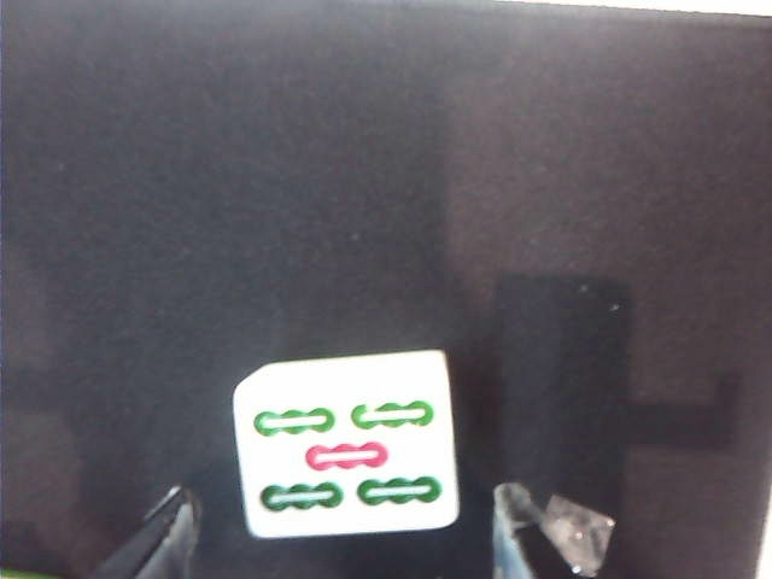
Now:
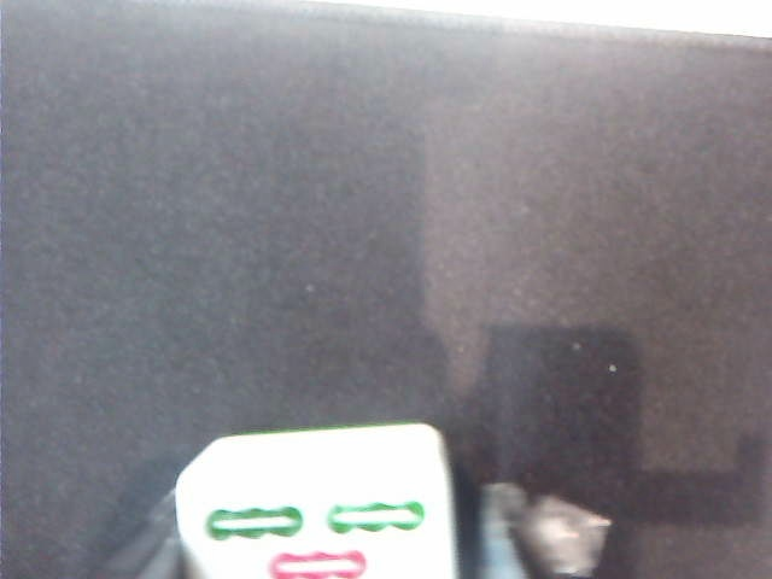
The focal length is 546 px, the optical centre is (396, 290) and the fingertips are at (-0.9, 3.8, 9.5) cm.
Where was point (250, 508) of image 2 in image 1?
[289, 410]
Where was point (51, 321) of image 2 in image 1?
[140, 262]
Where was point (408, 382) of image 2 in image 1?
[437, 317]
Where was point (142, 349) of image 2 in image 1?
[215, 287]
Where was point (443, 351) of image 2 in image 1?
[467, 291]
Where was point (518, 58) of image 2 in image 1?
[537, 37]
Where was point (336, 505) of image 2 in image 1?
[361, 406]
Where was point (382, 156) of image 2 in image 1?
[419, 122]
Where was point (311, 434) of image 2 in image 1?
[342, 361]
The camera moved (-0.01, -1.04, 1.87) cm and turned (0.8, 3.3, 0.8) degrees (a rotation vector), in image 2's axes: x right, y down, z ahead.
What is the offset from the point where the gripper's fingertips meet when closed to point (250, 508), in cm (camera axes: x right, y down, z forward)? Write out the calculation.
Same point in image 1: (289, 410)
Lens distortion: small
With the camera's turn undone = (289, 410) rotated by (-0.8, -3.3, -0.8) degrees = (257, 421)
Parallax in y = 421 − 508 = -87 px
Pixels from centre = 421 − 290 = 131 px
Depth = (focal length × move down − pixels from centre × move ahead) / parallax = (546 × (-1.04) − 131 × 1.87) / (-87) = (-567.84 − 244.97) / (-87) = -812.81 / (-87) = 9.3 cm
Right of the camera = (x − centre x) × depth / focal length = (250 − 396) × 9.3 / 546 = -2.5 cm
Down from the camera = (y − centre y) × depth / focal length = (508 − 290) × 9.3 / 546 = 3.7 cm
Offset = (right, down, depth) − fingertips = (-2.5, 3.7, 9.3) − (-0.9, 3.8, 9.5) = (-1.6, -0.1, -0.2) cm
Between the fingers? yes
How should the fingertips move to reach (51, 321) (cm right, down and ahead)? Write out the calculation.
Same point in image 1: (140, 262)
Lens distortion: small
With the camera's turn undone = (140, 262) rotated by (-0.8, -3.3, -0.8) degrees = (100, 273)
Parallax in x = 100 − 51 = 49 px
Pixels from centre = 100 − 396 = -296 px
Depth = (focal length × move right − pixels from centre × move ahead) / parallax = (546 × (-0.01) − (-296) × 1.87) / 49 = (-5.46 − (-553.52)) / 49 = 548.06 / 49 = 11.2 cm
Right of the camera = (x − centre x) × depth / focal length = (51 − 396) × 11.2 / 546 = -7.1 cm
Down from the camera = (y − centre y) × depth / focal length = (321 − 290) × 11.2 / 546 = 0.6 cm
Offset = (right, down, depth) − fingertips = (-7.1, 0.6, 11.2) − (-0.9, 3.8, 9.5) = (-6.2, -3.2, 1.7) cm
Between the fingers? no
